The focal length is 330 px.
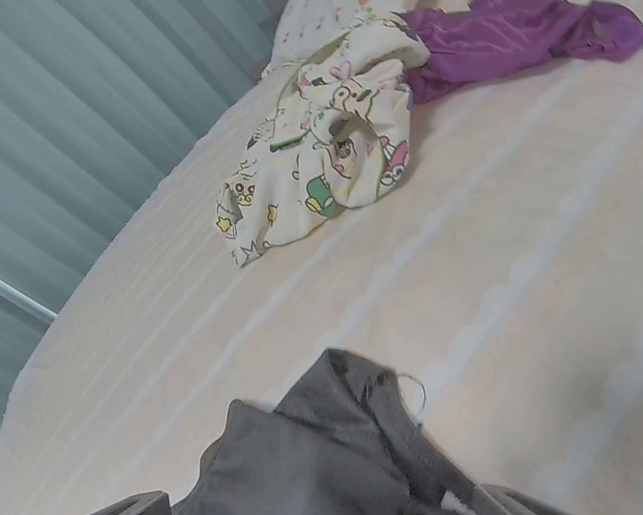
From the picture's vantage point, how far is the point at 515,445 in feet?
0.386

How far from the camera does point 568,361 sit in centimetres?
12.8

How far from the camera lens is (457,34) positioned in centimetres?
31.3

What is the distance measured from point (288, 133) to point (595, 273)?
0.291 m

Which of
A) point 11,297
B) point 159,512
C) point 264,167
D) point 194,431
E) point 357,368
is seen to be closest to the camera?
point 159,512

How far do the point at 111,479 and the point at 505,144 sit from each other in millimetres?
481

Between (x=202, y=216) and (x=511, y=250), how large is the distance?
0.494m

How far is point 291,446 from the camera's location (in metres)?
0.156

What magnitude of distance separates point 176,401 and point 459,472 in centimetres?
25.3

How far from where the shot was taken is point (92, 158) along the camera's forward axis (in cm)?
123.7

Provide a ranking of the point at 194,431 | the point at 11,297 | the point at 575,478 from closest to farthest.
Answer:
the point at 575,478 < the point at 194,431 < the point at 11,297

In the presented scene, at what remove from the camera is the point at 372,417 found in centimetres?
15.6

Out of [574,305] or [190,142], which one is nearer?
[574,305]

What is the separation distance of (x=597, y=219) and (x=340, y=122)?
20.5 cm

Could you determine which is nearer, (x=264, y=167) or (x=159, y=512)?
(x=159, y=512)

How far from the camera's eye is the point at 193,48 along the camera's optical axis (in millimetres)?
1306

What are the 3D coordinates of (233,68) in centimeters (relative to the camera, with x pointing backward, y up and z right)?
(-143.0, 86.9, -38.4)

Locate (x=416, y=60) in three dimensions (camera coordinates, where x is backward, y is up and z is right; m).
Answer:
(-0.311, 0.198, 0.093)

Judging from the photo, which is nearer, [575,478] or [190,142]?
[575,478]

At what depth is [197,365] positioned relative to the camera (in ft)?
0.940

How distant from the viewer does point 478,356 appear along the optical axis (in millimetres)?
155

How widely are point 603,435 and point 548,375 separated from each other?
0.120ft

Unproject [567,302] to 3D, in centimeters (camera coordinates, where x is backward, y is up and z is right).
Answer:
(-14.6, -1.8, 12.5)
